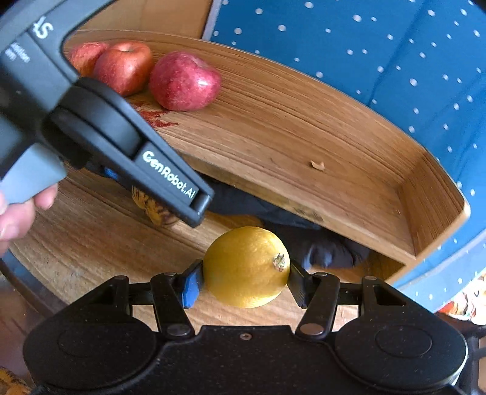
the round yellow lemon camera range: 113mm.
the round yellow lemon_width: 48mm.
